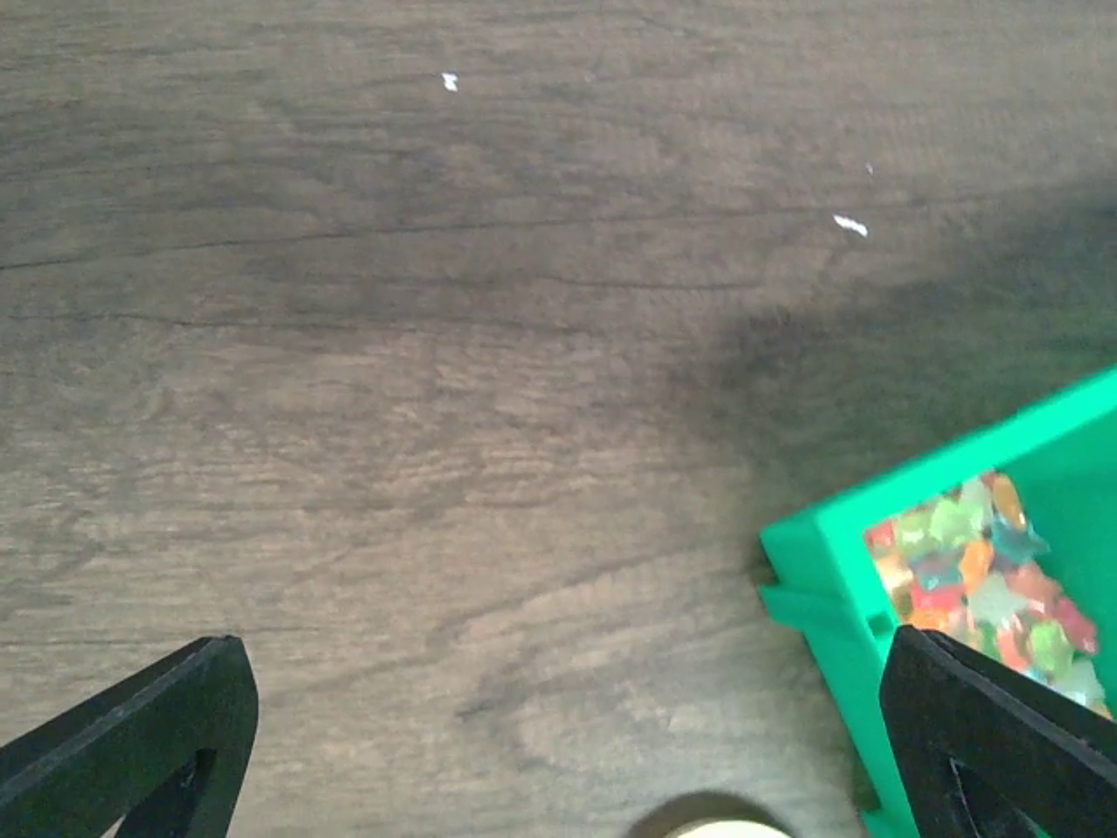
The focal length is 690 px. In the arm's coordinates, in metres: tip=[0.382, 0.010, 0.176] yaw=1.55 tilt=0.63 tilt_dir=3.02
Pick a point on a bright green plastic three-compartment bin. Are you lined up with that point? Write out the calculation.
Bright green plastic three-compartment bin: at (821, 606)
Spot straight below the gripper: (536, 601)
Offset right in the picture: about 0.090 m
Offset up in the picture: about 0.000 m
Picture right, in the arm's axes = (cos(yaw), sin(yaw)) = (cos(1.55), sin(1.55)) = (0.021, 1.000)
Picture up, in the arm's axes = (-sin(yaw), cos(yaw)) = (-1.000, 0.021)
Move = offset right * picture right + offset up * picture up = 0.090 * (0.021, 1.000) + 0.000 * (-1.000, 0.021) = (0.002, 0.090) m
Target = tip + move = (0.382, 0.010) + (0.002, 0.090) = (0.384, 0.100) m
Distance to move = sqrt(0.002^2 + 0.090^2) = 0.090 m
Lined up (within 0.02 m)? 0.090 >= 0.02, so no
